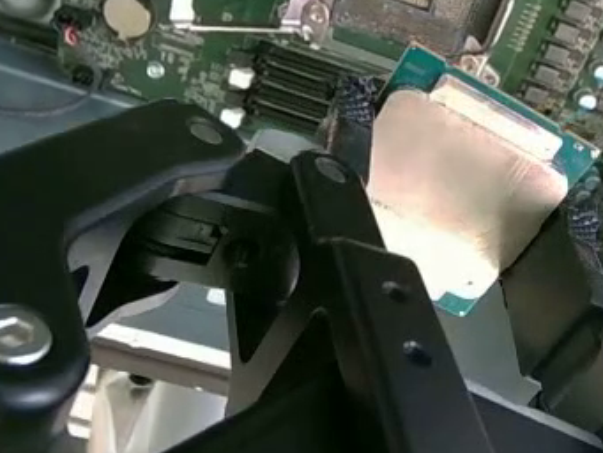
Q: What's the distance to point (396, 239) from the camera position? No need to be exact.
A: 0.15 meters
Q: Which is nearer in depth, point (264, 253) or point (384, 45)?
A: point (264, 253)
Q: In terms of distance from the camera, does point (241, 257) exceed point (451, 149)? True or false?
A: false
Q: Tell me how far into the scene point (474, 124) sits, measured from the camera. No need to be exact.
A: 0.13 meters
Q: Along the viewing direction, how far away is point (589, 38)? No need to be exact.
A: 0.29 meters
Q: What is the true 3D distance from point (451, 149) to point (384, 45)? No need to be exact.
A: 0.18 meters
